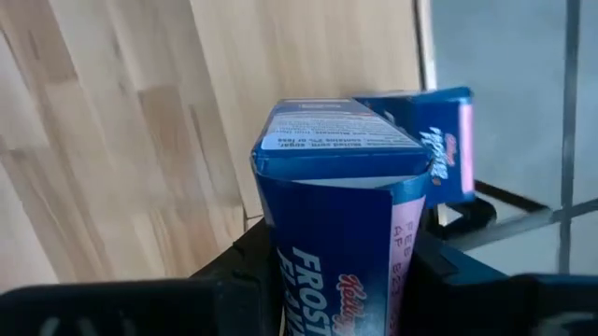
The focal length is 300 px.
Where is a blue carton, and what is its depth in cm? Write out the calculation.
Location: (341, 167)
Endpoints: (265, 217), (419, 217)
Apparent span = 419 - 265 = 154 px
Real span ≈ 3.2 cm
Distance = focal length * real span / apparent span = 300 * 3.2 / 154 = 6.2 cm
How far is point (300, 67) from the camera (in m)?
0.269
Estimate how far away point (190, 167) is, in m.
0.315
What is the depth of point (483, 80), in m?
1.305
